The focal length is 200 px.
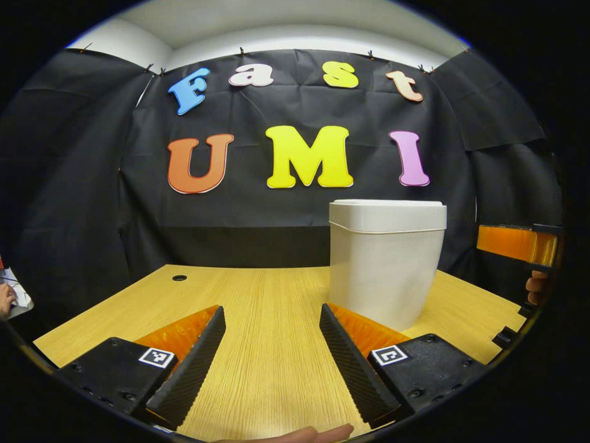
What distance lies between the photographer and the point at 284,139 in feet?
2.401

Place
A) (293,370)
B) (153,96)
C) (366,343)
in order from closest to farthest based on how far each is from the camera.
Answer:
1. (366,343)
2. (293,370)
3. (153,96)

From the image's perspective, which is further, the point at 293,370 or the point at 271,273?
the point at 271,273

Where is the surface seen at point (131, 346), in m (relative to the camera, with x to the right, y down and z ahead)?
(-0.080, 0.072, 0.054)

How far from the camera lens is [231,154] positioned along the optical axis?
2.386 ft

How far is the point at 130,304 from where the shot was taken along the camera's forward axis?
33.2 centimetres

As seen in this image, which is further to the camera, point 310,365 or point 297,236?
point 297,236

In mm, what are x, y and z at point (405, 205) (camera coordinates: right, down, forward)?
(155, -25, 247)

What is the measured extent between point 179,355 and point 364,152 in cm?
85.4

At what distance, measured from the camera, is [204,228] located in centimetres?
70.5

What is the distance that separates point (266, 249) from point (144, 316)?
490mm

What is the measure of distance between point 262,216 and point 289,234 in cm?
12.3

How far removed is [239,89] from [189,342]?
1.017 meters

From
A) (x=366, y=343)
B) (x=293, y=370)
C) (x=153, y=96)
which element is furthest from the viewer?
(x=153, y=96)

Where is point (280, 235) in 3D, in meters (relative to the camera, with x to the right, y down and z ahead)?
(-0.052, 0.058, 0.716)

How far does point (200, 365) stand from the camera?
71 millimetres

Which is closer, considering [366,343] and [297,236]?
[366,343]

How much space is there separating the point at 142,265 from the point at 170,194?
15.44 inches

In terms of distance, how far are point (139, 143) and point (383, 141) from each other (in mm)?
1083

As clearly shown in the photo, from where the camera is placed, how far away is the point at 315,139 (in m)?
0.734

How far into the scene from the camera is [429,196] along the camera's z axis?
29.38 inches

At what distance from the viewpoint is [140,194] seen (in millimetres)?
655

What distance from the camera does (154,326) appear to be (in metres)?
0.279
